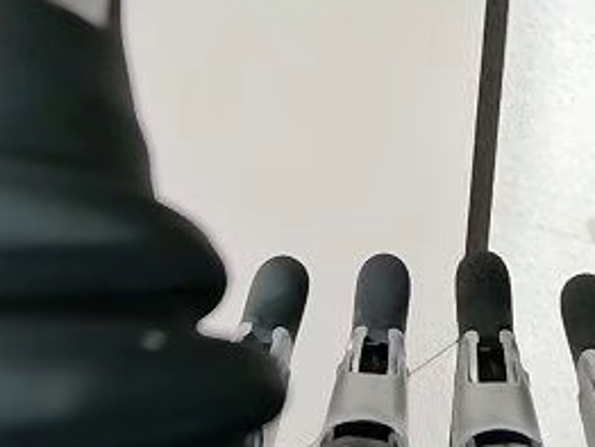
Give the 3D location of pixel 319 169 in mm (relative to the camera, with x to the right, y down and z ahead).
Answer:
(15, -37, 486)

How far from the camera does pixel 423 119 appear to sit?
567 mm

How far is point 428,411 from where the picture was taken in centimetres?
68.3

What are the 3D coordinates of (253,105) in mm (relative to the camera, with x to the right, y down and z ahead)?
(-26, -71, 429)

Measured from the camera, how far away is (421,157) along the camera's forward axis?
0.577m

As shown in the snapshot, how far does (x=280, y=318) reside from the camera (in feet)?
0.438

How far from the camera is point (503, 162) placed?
26.33 inches

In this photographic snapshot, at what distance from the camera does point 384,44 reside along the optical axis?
1.656 ft

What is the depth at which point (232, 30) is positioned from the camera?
1.320 ft

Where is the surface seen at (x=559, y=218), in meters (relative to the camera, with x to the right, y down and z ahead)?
(0.247, -0.003, 0.648)

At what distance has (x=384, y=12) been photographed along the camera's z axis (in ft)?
1.636

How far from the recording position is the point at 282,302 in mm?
138
